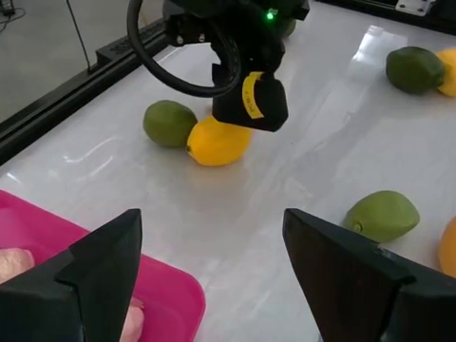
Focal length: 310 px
[request] If the dark green oval toy fruit at x=414, y=66 is going to bump into the yellow fruit at x=218, y=139 by moving sideways, it has to move which way in the picture, left or right?
[reply] left
[request] If the items were numbered upward starting from the bottom of the picture, which of the yellow fruit at x=218, y=139 or the dark green oval toy fruit at x=414, y=66 gets the smaller number?
[reply] the yellow fruit
[request] Sweeping a vertical line from the image's left edge toward its right, would it reach the dark green oval toy fruit at x=414, y=66 before the yellow fruit at x=218, y=139?
[reply] no
